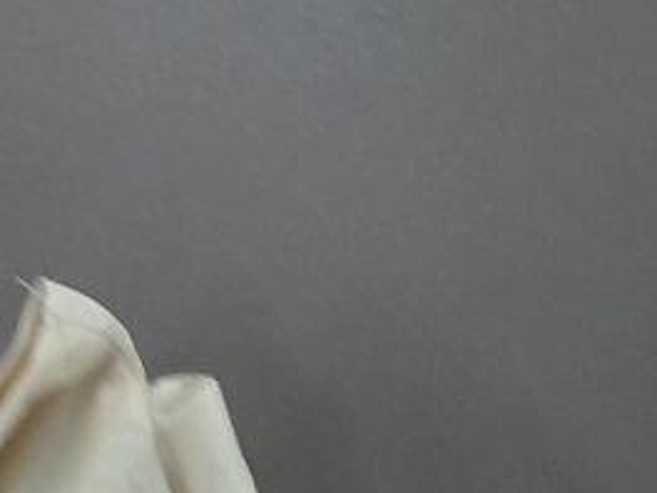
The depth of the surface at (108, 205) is 27.4 cm.
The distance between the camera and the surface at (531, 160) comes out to 27.2 cm.
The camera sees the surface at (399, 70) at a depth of 27.8 cm.
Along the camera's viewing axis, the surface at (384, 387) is 26.2 cm out.
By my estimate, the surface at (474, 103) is 27.6 cm from the camera.
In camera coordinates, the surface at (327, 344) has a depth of 26.4 cm.
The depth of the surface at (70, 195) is 27.6 cm.
